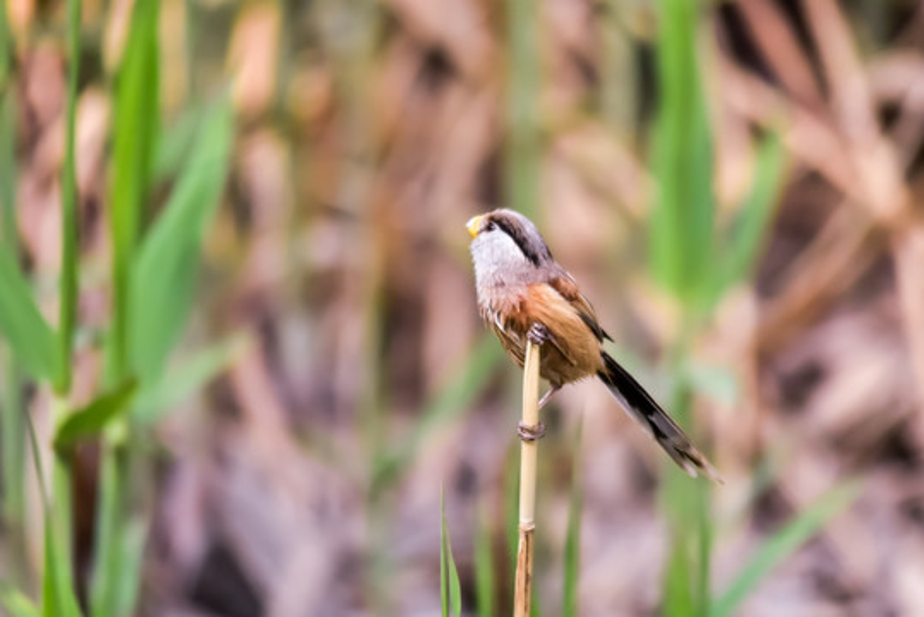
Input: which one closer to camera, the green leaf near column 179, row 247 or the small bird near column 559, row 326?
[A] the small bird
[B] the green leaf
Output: A
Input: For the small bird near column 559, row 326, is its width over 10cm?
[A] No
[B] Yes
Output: A
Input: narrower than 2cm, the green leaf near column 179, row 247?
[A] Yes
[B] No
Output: B
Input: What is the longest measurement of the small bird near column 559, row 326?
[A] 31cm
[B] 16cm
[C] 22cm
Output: B
